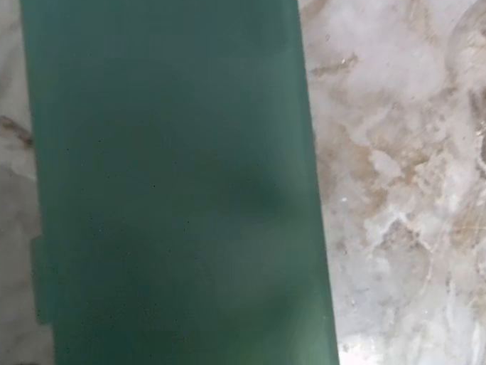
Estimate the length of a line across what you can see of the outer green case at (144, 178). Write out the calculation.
Physical size ≈ 6.7 cm
Edge pixels: (39, 191), (314, 159)
Size in the image = √((314 - 39)² + (191 - 159)²) = 277 px
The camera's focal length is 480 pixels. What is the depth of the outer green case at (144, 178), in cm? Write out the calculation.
Depth = focal length × physical size / size in the image = 480 × 6.7 / 277 = 11.6 cm
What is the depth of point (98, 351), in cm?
10.5
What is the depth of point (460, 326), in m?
0.17
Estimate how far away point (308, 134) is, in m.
0.13
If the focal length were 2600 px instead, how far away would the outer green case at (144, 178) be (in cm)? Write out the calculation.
Depth = focal length × physical size / size in the image = 2600 × 6.7 / 277 = 62.9 cm
